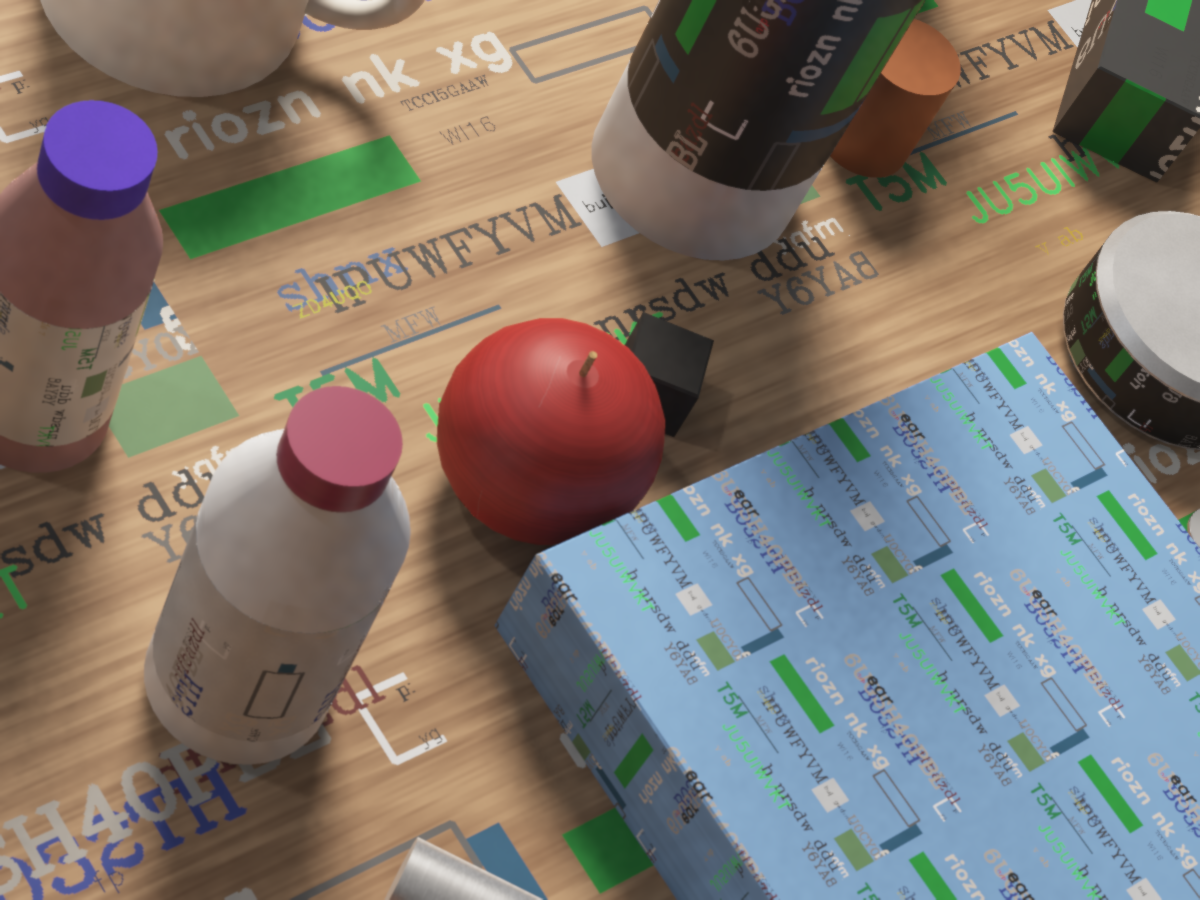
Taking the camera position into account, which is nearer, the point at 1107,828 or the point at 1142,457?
the point at 1107,828

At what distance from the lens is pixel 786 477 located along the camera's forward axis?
834mm

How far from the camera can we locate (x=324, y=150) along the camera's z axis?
2.968ft

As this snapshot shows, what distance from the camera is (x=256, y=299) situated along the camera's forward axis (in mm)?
863

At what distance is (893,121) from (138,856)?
0.385m

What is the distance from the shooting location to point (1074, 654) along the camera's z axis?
832 millimetres

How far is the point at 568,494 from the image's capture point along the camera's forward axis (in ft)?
2.629

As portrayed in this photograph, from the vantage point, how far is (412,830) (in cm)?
77.9

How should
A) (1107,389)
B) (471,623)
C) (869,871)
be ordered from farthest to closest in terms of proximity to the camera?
(1107,389) > (471,623) > (869,871)

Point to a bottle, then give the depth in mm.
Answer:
(73,283), 729 mm

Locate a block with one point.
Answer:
(671, 365)

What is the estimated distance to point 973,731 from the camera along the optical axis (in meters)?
0.804

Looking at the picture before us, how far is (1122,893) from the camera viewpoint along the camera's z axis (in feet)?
2.591

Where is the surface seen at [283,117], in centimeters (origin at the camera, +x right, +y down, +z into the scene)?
(-10.7, -11.2, 90.7)

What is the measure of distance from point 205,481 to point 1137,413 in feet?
1.089

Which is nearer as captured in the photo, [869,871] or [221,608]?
[221,608]

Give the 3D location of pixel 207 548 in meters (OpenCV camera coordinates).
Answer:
(-0.103, 0.026, 0.706)

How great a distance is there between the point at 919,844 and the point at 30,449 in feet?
0.932

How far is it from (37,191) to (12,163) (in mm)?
146
